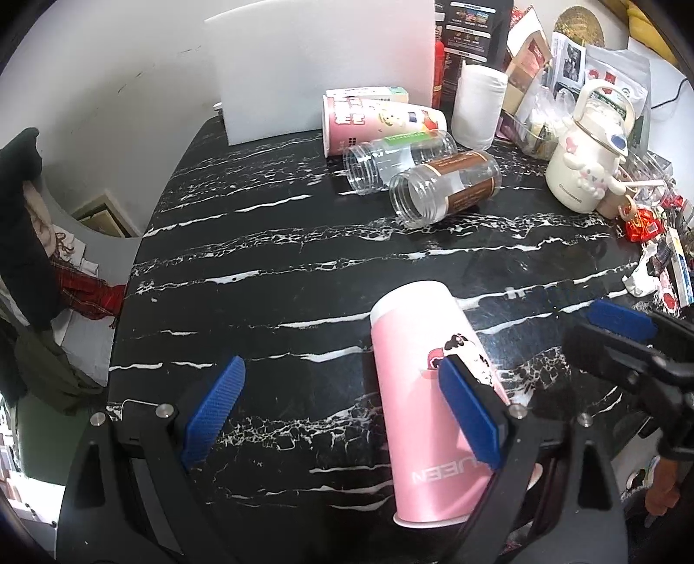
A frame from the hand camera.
Question: Would you say the spot at pixel (x=215, y=86) is behind the white board at pixel (x=321, y=65), depth-wise, from the camera's view? Return JSON.
Answer: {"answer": true}

Question: Would you say the paper roll at pixel (x=477, y=103) is behind the pink paper cup at pixel (x=423, y=390), depth-wise, from the camera's view? Return JSON.
Answer: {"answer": true}

Question: Would you say the black marble table at pixel (x=282, y=260) is behind the spot at pixel (x=463, y=411), depth-wise, from the camera's view? Return JSON.
Answer: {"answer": true}

Question: Would you say the spot at pixel (x=448, y=263) is behind the spot at pixel (x=258, y=132), depth-wise, from the camera's view? Return JSON.
Answer: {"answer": false}

Question: Would you say the spot at pixel (x=556, y=348) is behind the spot at pixel (x=247, y=203), depth-wise, from the camera's view? Return JSON.
Answer: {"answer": false}

Question: What's the depth of the spot at pixel (x=205, y=352) in this frame in metres? Return JSON.
Answer: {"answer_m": 0.207}

Question: Quick check: how far is the pink paper cup at pixel (x=423, y=390) from the paper roll at pixel (x=477, y=103) in metres? Return JSON.
Answer: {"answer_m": 0.381}

